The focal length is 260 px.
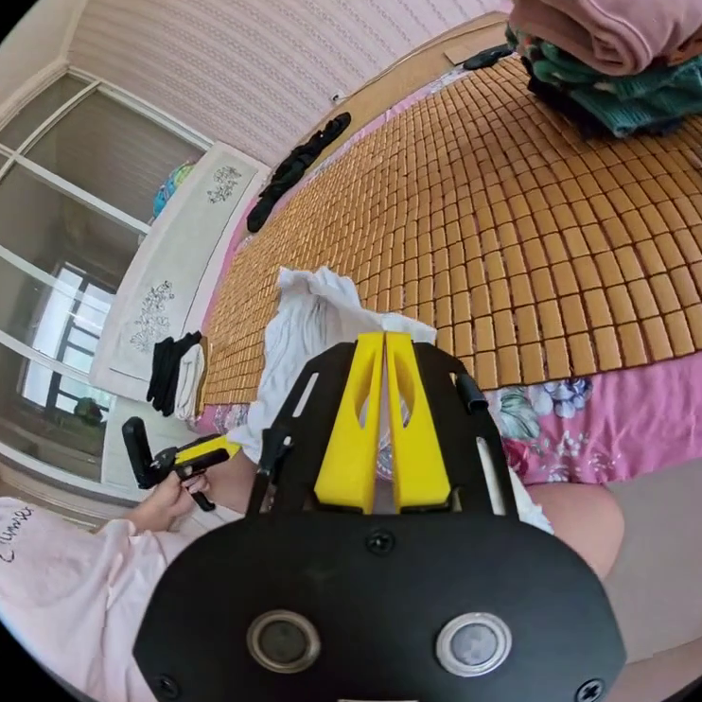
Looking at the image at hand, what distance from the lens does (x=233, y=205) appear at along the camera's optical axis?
1.54 meters

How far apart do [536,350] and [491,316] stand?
62 millimetres

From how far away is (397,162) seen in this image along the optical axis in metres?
0.48

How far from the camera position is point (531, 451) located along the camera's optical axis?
0.19m

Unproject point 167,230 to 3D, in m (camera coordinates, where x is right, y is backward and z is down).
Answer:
(-1.092, -1.259, -0.674)

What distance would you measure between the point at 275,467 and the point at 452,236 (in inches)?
13.29

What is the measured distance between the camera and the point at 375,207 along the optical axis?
0.48 meters

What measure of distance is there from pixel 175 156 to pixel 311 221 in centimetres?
187.4

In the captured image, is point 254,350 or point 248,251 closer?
point 254,350

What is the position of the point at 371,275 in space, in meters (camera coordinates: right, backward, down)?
(0.031, -0.407, -0.118)

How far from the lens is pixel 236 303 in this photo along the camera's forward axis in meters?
0.96

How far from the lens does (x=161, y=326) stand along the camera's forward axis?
46.75 inches

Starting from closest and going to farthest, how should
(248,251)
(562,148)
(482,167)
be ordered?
(562,148) → (482,167) → (248,251)

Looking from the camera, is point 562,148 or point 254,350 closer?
point 562,148

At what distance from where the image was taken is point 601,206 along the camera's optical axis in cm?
17.1

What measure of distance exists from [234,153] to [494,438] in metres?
2.32

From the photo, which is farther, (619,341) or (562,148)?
(562,148)

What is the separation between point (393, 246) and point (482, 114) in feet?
1.12

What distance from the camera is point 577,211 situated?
192 mm

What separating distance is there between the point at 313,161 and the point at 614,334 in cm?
123.2

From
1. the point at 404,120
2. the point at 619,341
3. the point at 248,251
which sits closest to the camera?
the point at 619,341

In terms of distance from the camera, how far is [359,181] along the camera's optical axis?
1.863 ft

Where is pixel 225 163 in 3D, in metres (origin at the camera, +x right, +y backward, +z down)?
(-0.950, -1.522, -1.326)
